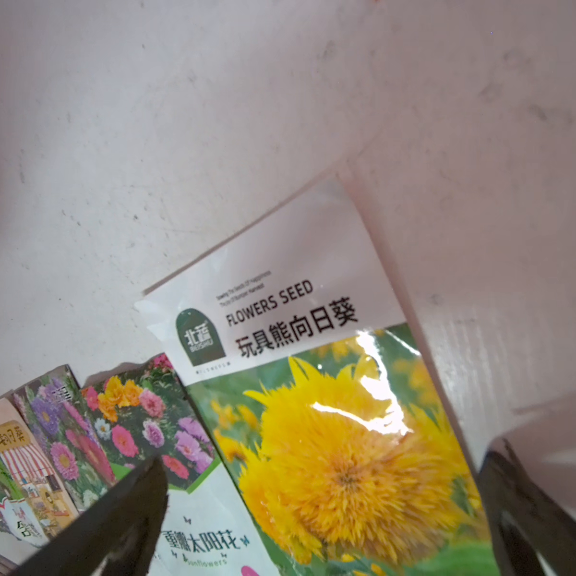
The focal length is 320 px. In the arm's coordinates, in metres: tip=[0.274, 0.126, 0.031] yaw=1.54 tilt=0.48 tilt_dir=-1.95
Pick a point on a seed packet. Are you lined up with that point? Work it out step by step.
Seed packet: at (279, 325)
Where the gripper would land: (356, 423)
Gap right in the image ≈ -0.031 m
Gap up in the image ≈ 0.030 m
Image right, in the arm's axes = (cos(yaw), sin(yaw)) = (cos(1.54), sin(1.54)) = (0.031, 1.000)
Image up, in the arm's axes = (-sin(yaw), cos(yaw)) = (-1.000, 0.031)
Move = gap right × image right + gap up × image up = -0.031 × (0.031, 1.000) + 0.030 × (-1.000, 0.031) = (-0.031, -0.030) m
Target = tip + move = (0.274, 0.126) + (-0.031, -0.030) = (0.243, 0.096) m
Length of the move = √((-0.031)² + (-0.030)²) = 0.043 m
Lined up (within 0.02 m)? 0.043 ≥ 0.02, so no
